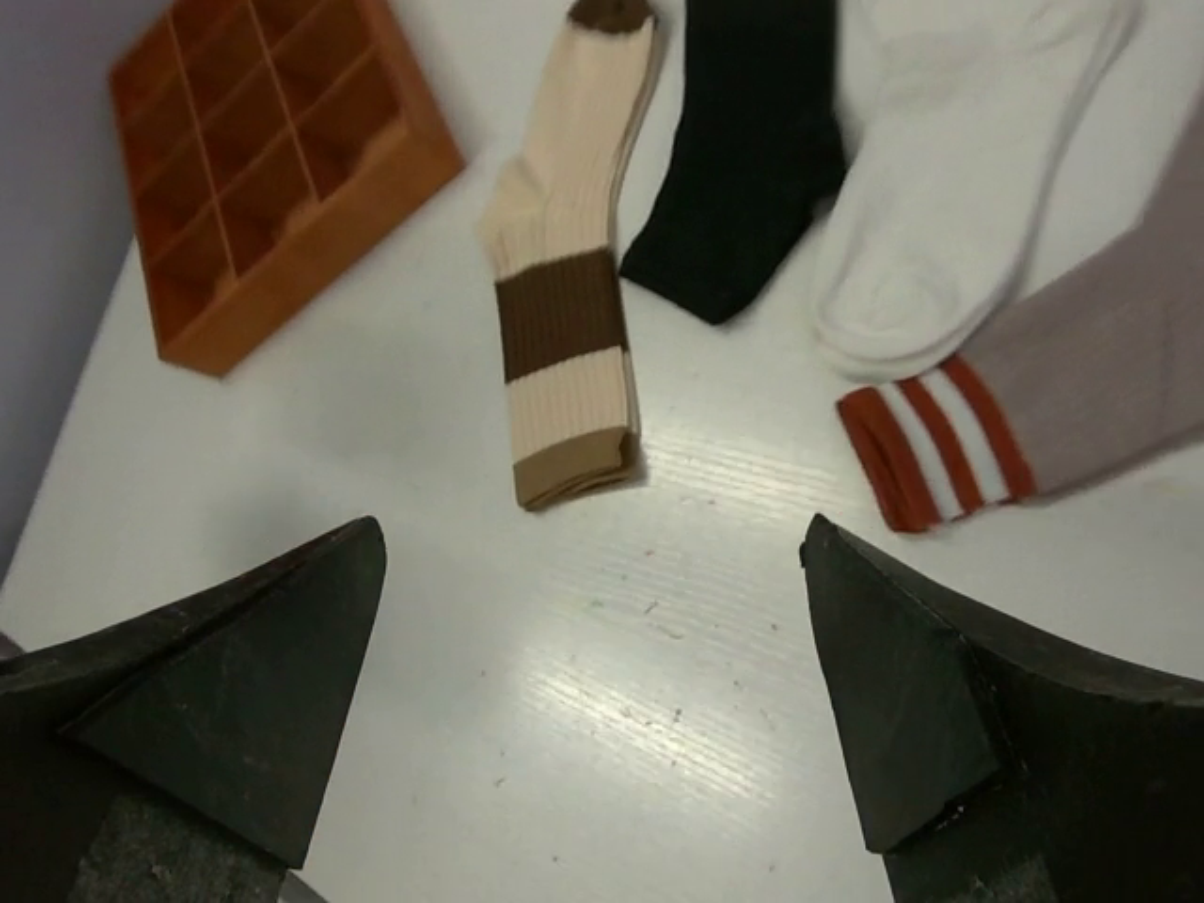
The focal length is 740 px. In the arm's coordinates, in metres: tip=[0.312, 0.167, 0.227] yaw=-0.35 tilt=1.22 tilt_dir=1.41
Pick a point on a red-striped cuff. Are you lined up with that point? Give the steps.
Red-striped cuff: at (935, 444)
Going straight down, the gripper lands at: (835, 613)
Offset right in the picture ≈ 0.050 m
Offset up in the picture ≈ 0.067 m
Picture right, in the arm's axes = (cos(yaw), sin(yaw)) = (cos(-0.35), sin(-0.35)) = (0.939, -0.343)
Picture up, in the arm's axes = (-sin(yaw), cos(yaw)) = (0.343, 0.939)
Move = offset right × picture right + offset up × picture up = 0.050 × (0.939, -0.343) + 0.067 × (0.343, 0.939) = (0.070, 0.046) m
Target = tip + move = (0.312, 0.167) + (0.070, 0.046) = (0.382, 0.213) m
Length of the move = √(0.070² + 0.046²) = 0.084 m
Lined up (within 0.02 m)? 0.084 ≥ 0.02, so no
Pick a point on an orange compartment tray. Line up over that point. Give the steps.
Orange compartment tray: at (311, 236)
Going straight down, the gripper lands at: (835, 613)
Offset right in the picture ≈ -0.311 m
Offset up in the picture ≈ 0.254 m
Picture right, in the arm's axes = (cos(yaw), sin(yaw)) = (cos(-0.35), sin(-0.35)) = (0.939, -0.343)
Picture up, in the arm's axes = (-sin(yaw), cos(yaw)) = (0.343, 0.939)
Move = offset right × picture right + offset up × picture up = -0.311 × (0.939, -0.343) + 0.254 × (0.343, 0.939) = (-0.205, 0.345) m
Target = tip + move = (0.312, 0.167) + (-0.205, 0.345) = (0.107, 0.512) m
Length of the move = √((-0.205)² + 0.345²) = 0.401 m
Lined up before moving (within 0.02 m)? 0.401 ≥ 0.02, so no
